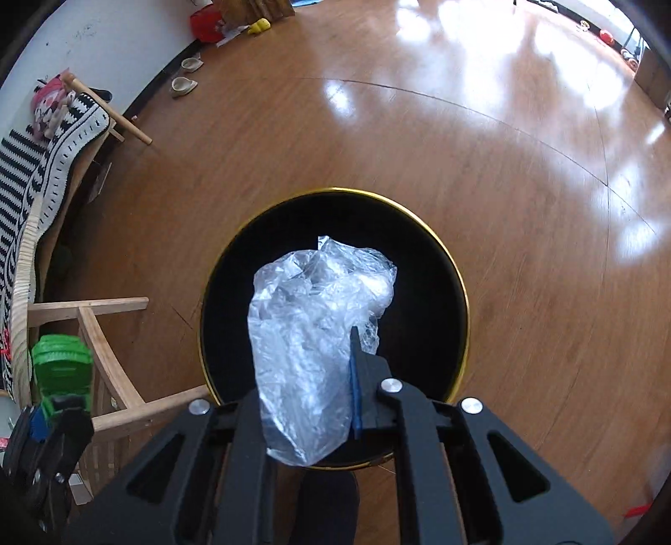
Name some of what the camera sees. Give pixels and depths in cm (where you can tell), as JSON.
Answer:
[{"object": "wood floor", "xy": [420, 147], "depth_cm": 49.5}, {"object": "bin", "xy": [453, 268], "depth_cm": 18.2}, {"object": "crumpled clear plastic bag", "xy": [315, 327]}]

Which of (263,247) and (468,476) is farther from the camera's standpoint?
(263,247)

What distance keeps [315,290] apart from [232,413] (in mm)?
60

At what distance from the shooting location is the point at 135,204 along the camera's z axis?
29.27 inches

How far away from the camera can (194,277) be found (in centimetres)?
56.5

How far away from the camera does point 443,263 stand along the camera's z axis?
0.617 ft

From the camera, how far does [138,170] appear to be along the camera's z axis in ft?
2.659

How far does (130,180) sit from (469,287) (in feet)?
4.331

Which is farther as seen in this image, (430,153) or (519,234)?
(430,153)

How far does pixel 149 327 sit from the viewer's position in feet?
1.907

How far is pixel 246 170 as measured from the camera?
0.600 meters

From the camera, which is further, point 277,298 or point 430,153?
point 430,153

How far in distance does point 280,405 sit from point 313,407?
0.038 feet

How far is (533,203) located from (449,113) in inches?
11.73

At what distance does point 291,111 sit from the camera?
2.033 ft

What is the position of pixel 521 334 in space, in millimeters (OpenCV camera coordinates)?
(330, 106, 364)

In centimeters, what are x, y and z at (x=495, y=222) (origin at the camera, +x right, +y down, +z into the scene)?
(30.4, -10.2, 42.0)

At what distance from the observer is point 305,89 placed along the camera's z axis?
0.634m
